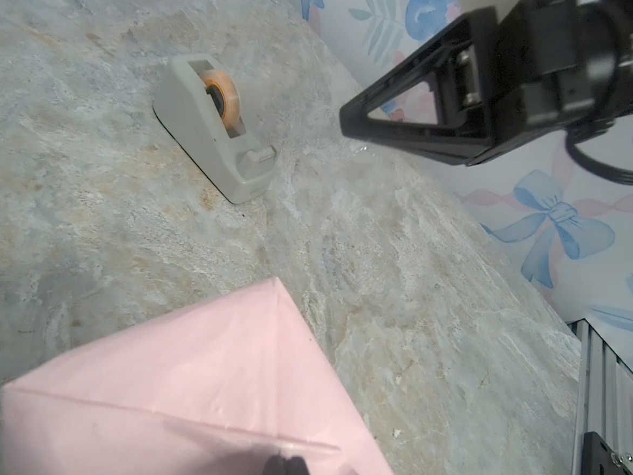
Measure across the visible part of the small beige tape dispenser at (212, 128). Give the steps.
True size: about 6.0 cm
Edge pixels: (183, 149), (240, 108)
Size in pixels = sqrt((240 - 183)^2 + (149 - 108)^2) = 70 px
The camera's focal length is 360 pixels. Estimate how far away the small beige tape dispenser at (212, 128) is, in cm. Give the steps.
Distance from the camera = focal length * true size / size in pixels = 360 * 6.0 / 70 = 30.9 cm
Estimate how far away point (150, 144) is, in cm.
30.7
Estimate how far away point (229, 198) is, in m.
0.32
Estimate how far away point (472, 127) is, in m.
0.19
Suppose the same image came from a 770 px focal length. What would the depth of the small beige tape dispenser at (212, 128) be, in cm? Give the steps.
Distance from the camera = focal length * true size / size in pixels = 770 * 6.0 / 70 = 66.0 cm
